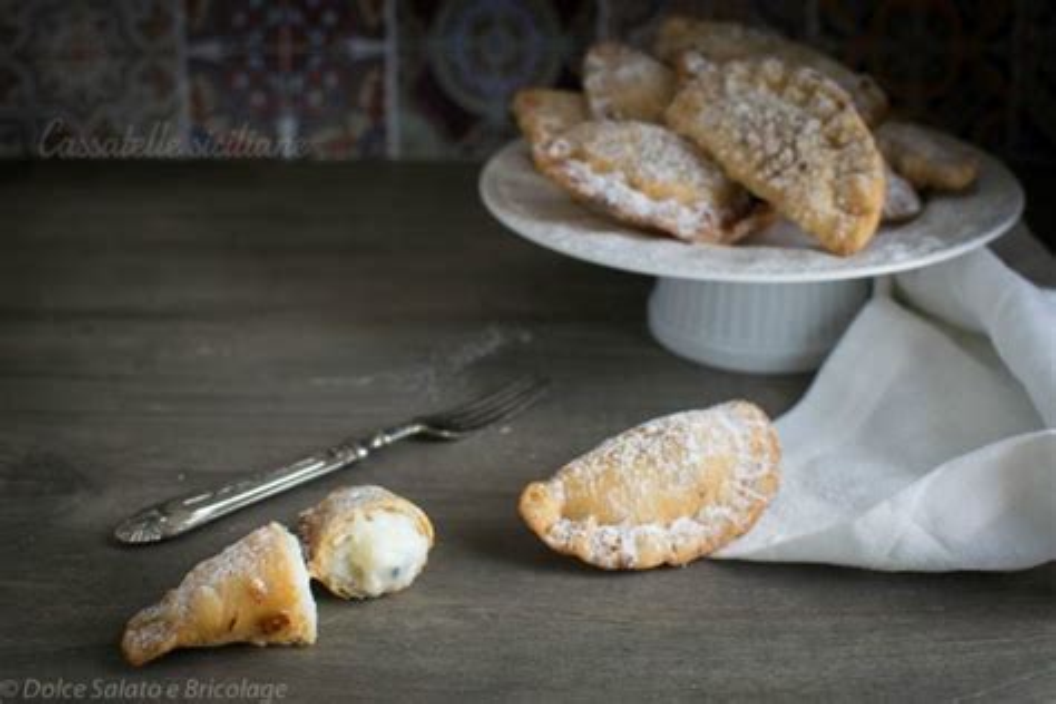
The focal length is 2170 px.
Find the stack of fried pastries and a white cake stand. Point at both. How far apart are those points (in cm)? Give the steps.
Stack of fried pastries: at (736, 141), depth: about 98.5 cm
White cake stand: at (756, 272), depth: about 94.8 cm
Offset across the image: about 6.1 cm
Depth offset = 98.5 - 94.8 = 3.7 cm
Straight-line distance = sqrt(offset across the image^2 + depth offset^2) = sqrt(6.1^2 + 3.7^2) = 7.1 cm
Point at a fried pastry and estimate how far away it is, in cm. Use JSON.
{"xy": [660, 491], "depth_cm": 85.9}
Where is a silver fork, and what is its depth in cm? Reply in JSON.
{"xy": [324, 466], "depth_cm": 91.5}
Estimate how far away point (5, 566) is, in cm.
86.3
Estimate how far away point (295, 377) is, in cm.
101.3
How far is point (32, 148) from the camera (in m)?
1.320
